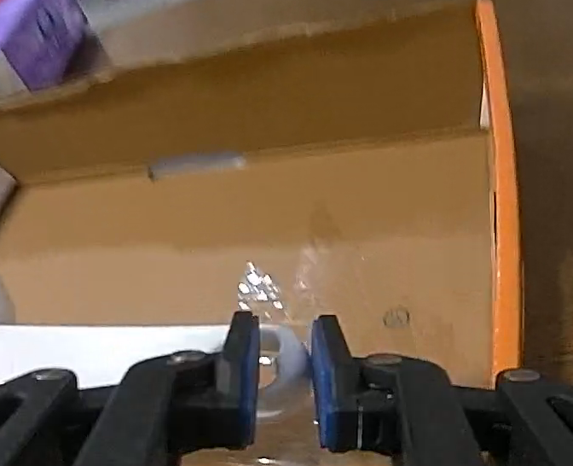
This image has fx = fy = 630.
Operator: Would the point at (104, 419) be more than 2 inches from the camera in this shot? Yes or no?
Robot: yes
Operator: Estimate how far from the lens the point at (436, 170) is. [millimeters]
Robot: 275 millimeters
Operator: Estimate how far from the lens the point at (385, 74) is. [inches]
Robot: 10.6 inches
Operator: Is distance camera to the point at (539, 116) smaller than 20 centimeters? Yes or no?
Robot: no
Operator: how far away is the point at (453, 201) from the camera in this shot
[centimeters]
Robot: 26.0 centimeters
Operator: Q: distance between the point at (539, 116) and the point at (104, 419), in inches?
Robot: 10.1 inches
